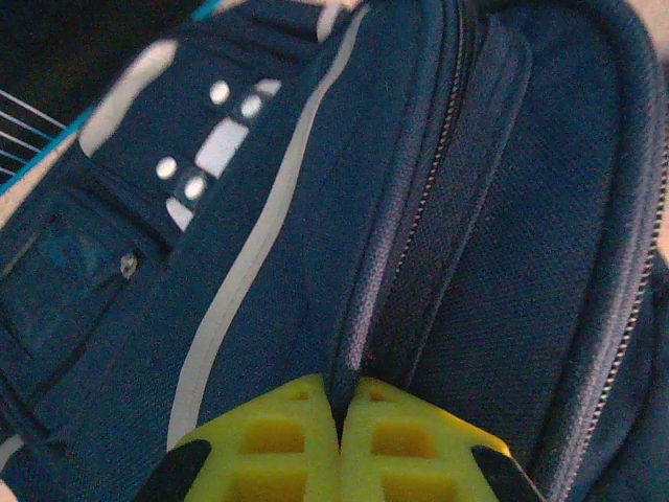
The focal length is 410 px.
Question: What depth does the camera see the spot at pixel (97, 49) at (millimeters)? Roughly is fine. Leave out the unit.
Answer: 369

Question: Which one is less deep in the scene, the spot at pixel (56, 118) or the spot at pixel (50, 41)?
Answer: spot at pixel (50, 41)

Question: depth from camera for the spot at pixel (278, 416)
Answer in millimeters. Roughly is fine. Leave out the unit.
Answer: 71

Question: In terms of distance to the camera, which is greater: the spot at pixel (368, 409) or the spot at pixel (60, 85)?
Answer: spot at pixel (60, 85)

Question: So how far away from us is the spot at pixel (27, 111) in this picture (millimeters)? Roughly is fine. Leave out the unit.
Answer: 374

